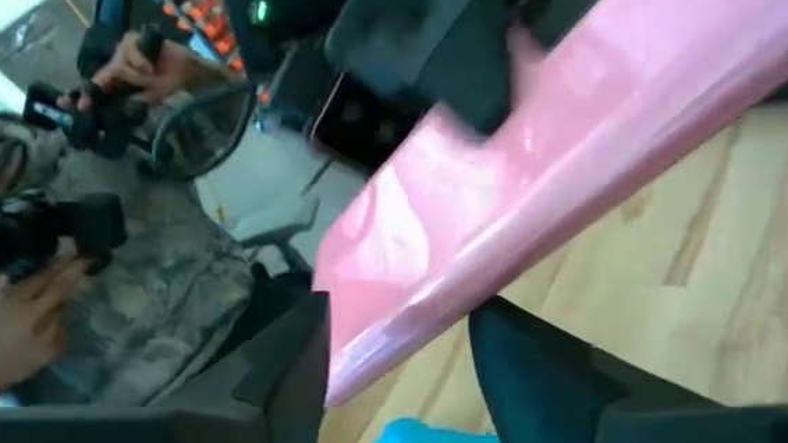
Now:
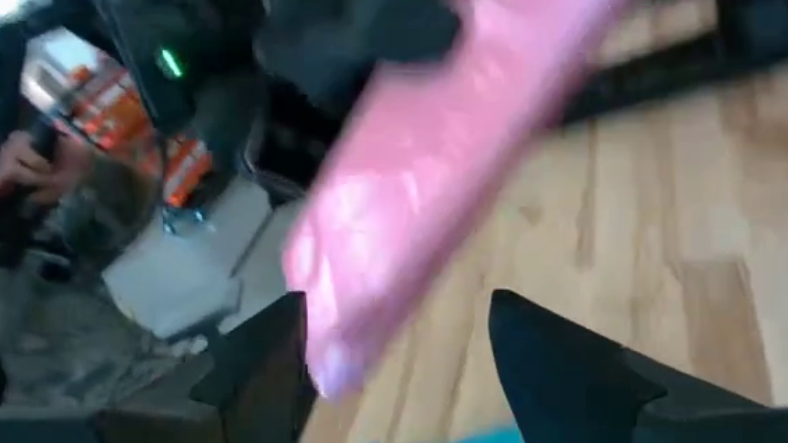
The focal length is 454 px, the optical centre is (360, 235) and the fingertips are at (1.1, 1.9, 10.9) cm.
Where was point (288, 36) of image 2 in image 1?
[361, 34]
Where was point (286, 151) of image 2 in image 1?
[349, 126]
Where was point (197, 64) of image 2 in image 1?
[285, 19]
